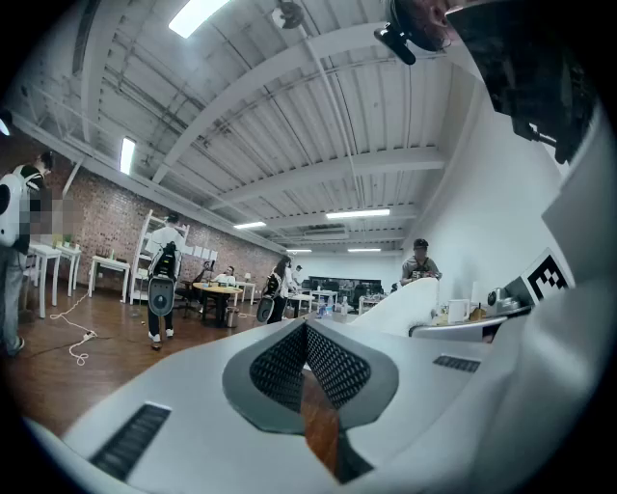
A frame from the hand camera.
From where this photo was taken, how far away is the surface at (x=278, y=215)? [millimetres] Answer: approximately 4579 mm
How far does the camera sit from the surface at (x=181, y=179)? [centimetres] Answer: approximately 280.1 cm
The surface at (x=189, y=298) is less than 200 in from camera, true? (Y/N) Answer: Y
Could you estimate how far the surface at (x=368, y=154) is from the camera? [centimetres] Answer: approximately 190.9 cm
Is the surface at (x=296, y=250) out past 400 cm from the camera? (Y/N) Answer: Y
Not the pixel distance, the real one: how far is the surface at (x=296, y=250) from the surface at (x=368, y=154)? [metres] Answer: approximately 4.099 m
